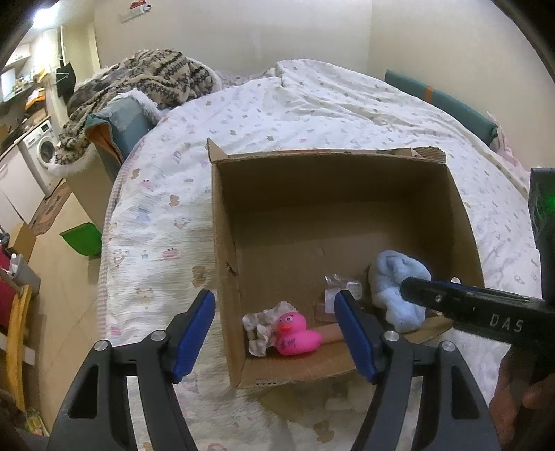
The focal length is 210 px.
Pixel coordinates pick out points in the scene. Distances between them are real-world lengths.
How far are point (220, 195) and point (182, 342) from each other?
140 mm

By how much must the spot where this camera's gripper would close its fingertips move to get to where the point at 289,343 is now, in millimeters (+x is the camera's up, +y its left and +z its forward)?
(-64, -14, 49)

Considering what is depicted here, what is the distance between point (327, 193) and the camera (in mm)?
253

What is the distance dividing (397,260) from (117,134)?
0.54 m

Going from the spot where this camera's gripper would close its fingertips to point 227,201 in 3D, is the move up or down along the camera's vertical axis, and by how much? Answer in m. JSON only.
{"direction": "up", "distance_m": 0.072}

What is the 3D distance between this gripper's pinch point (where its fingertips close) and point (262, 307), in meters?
0.11

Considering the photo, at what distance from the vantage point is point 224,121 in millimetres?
571

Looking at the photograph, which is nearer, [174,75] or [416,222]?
[416,222]

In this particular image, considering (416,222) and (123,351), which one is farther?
(416,222)

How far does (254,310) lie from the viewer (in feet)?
0.76

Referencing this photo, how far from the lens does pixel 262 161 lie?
0.18 meters

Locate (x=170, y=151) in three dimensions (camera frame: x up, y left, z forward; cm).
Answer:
(17.9, 22.1, 38.7)

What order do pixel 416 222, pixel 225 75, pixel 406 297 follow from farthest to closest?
pixel 225 75 → pixel 416 222 → pixel 406 297

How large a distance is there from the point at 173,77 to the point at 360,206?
31.17 inches

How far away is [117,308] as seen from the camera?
0.712 ft

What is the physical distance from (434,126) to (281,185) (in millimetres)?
924

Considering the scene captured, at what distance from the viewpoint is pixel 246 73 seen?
119.7 centimetres

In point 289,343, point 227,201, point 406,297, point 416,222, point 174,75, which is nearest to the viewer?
point 406,297

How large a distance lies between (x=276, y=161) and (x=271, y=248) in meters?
0.11

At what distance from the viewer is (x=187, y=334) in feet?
0.25

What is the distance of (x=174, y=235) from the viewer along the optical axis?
0.964 feet

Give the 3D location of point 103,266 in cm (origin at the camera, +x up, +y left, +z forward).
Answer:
(-5.2, 28.7, 27.1)

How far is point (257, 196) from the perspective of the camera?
0.24m

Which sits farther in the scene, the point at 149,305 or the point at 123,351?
the point at 149,305

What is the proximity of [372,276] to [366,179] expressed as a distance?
113 mm

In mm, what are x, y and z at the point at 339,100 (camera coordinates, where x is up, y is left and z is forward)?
(630, -301, 820)

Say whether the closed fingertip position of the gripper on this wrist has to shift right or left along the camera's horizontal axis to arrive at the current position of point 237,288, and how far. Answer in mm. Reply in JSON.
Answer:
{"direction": "left", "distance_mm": 40}
